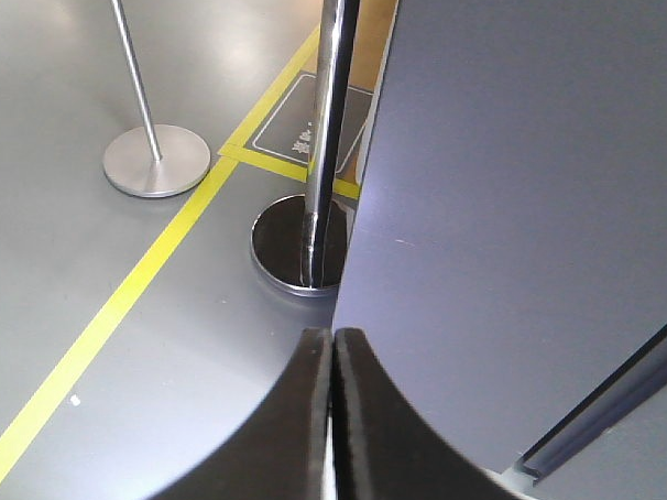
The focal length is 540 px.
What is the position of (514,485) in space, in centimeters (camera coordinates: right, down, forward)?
(33.6, 43.6, 103.4)

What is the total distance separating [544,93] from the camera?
46.9cm

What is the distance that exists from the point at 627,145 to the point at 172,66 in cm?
168.2

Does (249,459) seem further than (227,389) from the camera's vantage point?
No

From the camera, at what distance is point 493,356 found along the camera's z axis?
0.761m

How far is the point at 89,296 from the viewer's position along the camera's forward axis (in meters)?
1.231

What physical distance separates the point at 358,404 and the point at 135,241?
134.7cm

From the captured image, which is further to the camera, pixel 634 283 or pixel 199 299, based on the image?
pixel 199 299

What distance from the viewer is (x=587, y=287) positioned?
615mm

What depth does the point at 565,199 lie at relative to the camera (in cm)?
54.1

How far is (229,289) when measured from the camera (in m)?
1.274

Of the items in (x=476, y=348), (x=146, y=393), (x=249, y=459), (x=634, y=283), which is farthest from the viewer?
(x=146, y=393)

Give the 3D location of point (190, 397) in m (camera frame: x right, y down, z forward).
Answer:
(-0.282, 0.291, 1.096)

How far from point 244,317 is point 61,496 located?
1.533 ft

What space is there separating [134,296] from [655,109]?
3.580 feet

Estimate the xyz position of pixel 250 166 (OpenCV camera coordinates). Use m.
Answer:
(-0.237, -0.239, 1.550)

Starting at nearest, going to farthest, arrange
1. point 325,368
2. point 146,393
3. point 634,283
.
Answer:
point 325,368, point 634,283, point 146,393

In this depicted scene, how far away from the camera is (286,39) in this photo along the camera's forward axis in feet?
6.619

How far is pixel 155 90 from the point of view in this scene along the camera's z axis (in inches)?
69.10

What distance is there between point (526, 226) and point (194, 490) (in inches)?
22.19

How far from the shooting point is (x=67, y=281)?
1255mm

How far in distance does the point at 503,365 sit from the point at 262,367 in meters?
0.554
